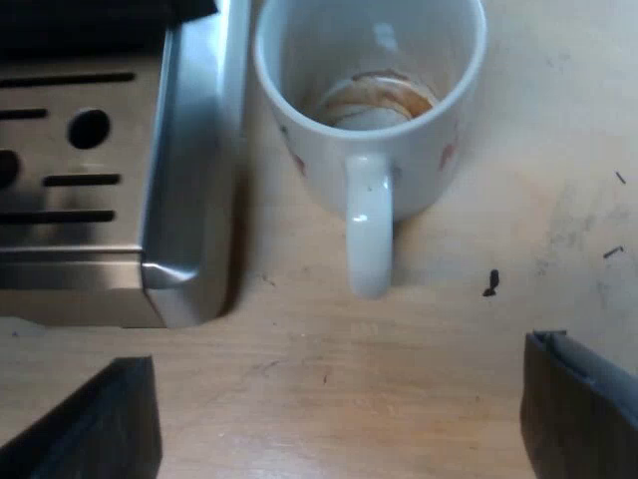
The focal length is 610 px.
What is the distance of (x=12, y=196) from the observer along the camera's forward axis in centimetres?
25.1

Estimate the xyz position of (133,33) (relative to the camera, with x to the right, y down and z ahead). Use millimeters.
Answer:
(-86, -96, 270)

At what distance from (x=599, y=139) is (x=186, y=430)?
0.236 meters

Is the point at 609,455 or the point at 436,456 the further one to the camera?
the point at 436,456

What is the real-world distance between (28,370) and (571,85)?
296mm

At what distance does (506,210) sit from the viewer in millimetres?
289

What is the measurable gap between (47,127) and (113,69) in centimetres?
3.7

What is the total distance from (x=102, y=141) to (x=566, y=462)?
0.741 ft

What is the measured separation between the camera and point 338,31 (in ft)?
0.854

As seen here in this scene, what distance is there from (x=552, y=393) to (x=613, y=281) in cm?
20.0

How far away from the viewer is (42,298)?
0.253 m

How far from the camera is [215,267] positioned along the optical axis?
0.258 metres

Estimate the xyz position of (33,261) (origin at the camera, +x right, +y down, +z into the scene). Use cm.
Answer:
(-11.6, 0.4, 24.2)

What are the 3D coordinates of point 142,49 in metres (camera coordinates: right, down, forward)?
(-0.081, -0.088, 0.268)

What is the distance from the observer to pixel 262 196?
0.303 meters

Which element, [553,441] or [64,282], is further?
[64,282]

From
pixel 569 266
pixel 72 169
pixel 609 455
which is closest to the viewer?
pixel 609 455

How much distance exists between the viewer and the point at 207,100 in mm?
262

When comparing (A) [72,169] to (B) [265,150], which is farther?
(B) [265,150]

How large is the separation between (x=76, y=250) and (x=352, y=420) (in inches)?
5.30

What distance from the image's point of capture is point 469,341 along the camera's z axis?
0.893ft

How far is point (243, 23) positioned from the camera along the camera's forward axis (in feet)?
0.949

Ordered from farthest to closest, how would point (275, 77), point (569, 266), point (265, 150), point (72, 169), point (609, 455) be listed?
point (265, 150) → point (569, 266) → point (72, 169) → point (275, 77) → point (609, 455)
